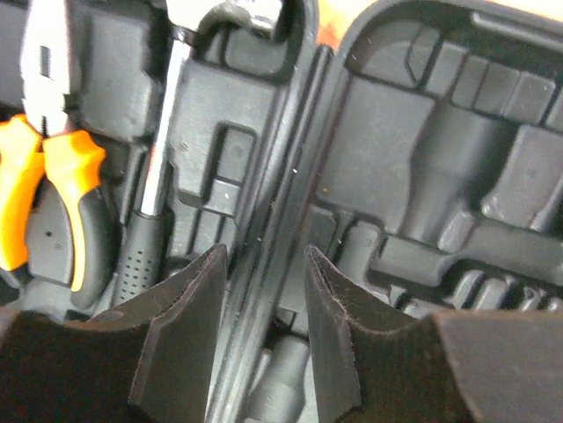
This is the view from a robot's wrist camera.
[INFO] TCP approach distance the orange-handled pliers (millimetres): 29
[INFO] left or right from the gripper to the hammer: left
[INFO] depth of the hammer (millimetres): 132
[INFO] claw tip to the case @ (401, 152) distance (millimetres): 74
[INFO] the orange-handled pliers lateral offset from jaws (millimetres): 92 left
